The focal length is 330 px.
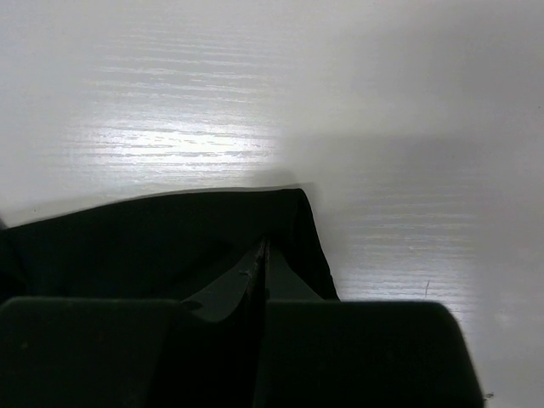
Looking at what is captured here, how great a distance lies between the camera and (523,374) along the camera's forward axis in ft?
0.53

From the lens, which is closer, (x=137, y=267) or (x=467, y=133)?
(x=467, y=133)

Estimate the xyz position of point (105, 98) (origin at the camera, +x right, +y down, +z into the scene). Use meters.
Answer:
(-0.076, -0.045, 0.145)

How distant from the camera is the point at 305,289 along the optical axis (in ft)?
0.29

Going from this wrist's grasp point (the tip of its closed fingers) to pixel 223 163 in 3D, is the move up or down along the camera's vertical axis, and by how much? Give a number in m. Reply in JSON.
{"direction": "up", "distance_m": 0.036}

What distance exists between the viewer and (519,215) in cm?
14.2

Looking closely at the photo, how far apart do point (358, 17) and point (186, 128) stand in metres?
0.08

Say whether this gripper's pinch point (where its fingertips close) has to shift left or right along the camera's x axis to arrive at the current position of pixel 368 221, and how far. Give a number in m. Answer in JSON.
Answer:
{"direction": "right", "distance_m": 0.045}

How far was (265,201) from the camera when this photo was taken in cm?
14.7

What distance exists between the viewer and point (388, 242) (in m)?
0.15

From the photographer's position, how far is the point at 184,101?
143 millimetres

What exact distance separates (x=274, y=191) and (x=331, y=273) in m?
0.05

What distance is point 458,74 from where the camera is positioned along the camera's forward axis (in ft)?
0.43

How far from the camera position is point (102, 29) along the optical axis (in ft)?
0.45

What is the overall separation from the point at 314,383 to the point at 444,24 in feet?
0.47

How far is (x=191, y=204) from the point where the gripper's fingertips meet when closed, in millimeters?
38

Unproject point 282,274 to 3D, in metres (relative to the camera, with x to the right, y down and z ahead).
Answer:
(0.001, 0.022, 0.099)

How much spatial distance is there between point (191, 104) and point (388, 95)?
0.08 m

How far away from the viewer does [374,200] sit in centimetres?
14.6

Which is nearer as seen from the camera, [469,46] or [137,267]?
[469,46]

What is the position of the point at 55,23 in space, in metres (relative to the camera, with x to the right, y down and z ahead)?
(-0.095, -0.075, 0.139)

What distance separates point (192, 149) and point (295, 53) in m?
0.06

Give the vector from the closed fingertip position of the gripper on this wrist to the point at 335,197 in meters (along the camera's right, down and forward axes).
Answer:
(0.030, -0.021, -0.002)

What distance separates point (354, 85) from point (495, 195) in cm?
7.6
